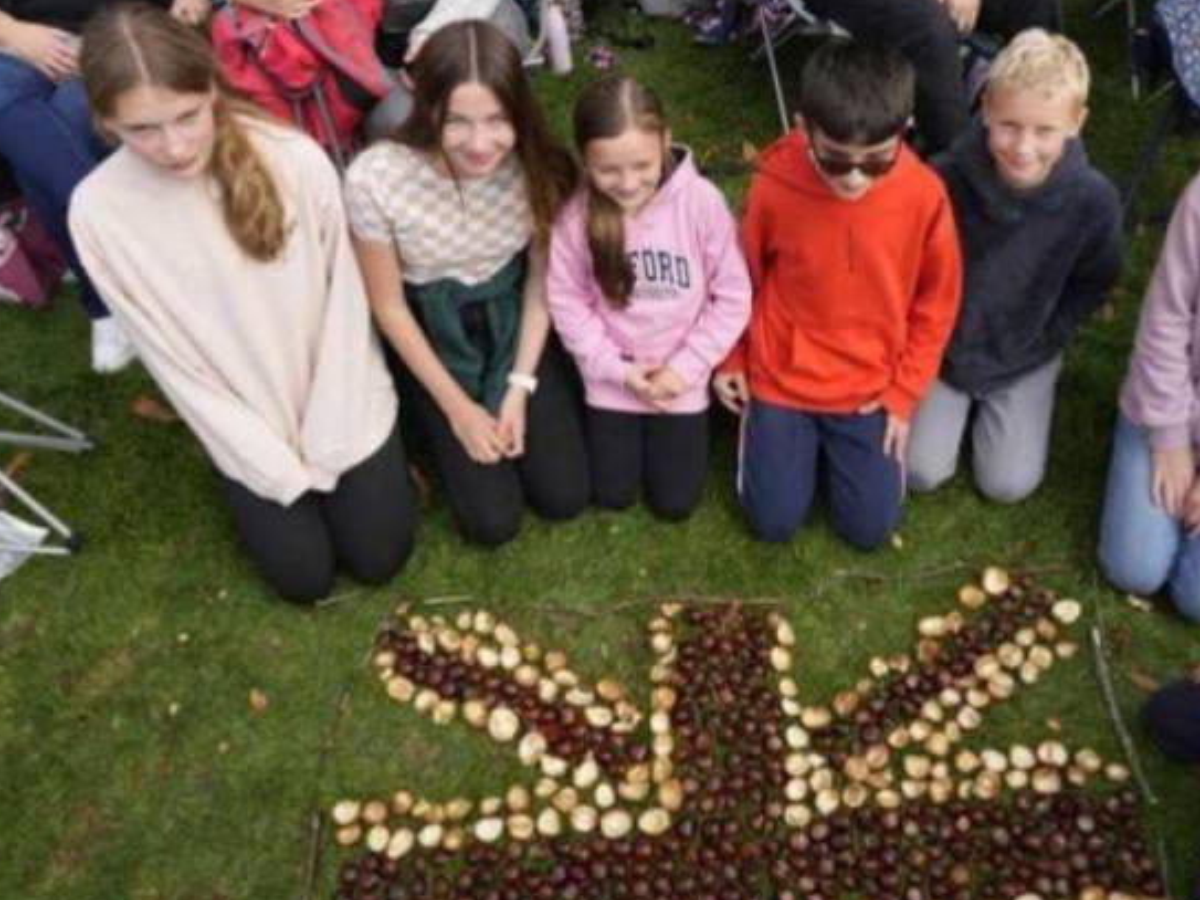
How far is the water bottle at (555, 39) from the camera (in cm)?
508.2
